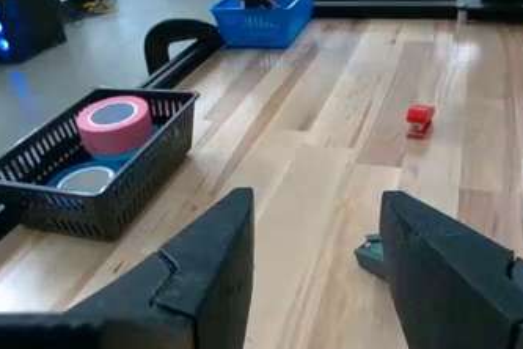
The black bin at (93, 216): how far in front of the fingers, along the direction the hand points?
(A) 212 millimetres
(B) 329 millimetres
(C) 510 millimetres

A

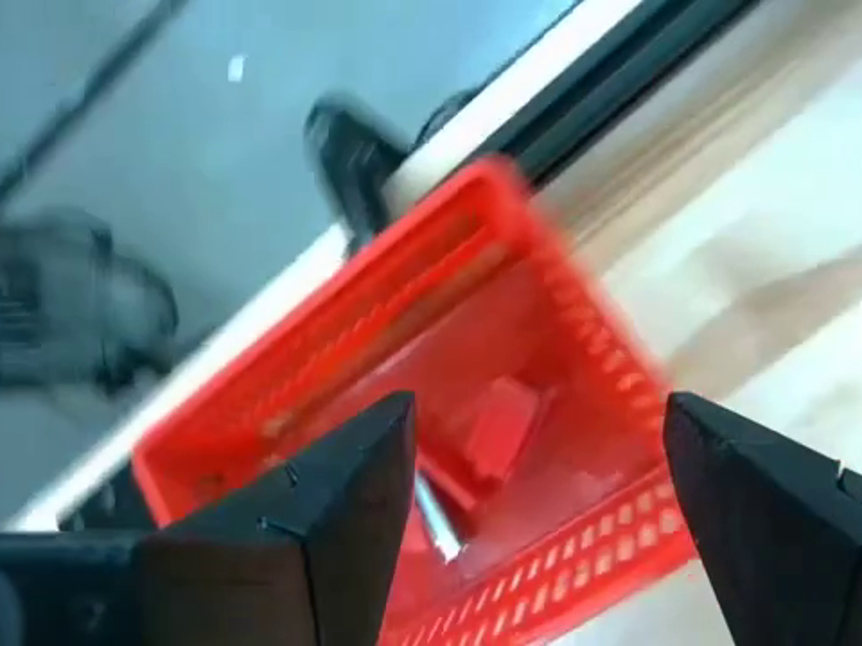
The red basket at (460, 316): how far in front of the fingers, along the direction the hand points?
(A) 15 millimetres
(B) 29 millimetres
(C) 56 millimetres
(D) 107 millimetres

D

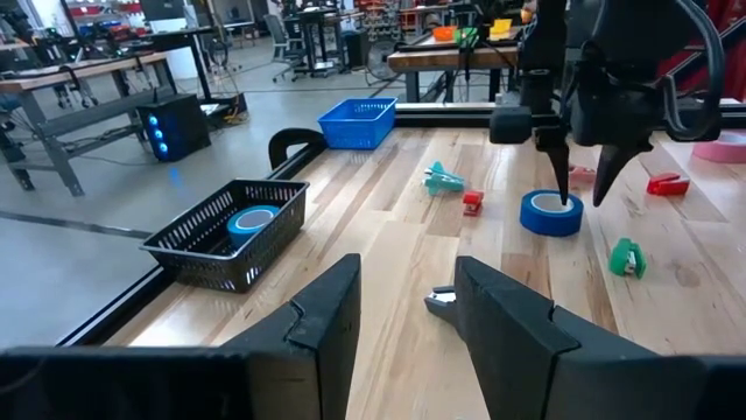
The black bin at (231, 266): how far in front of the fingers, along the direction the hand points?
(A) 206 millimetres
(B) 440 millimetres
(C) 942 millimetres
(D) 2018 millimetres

A

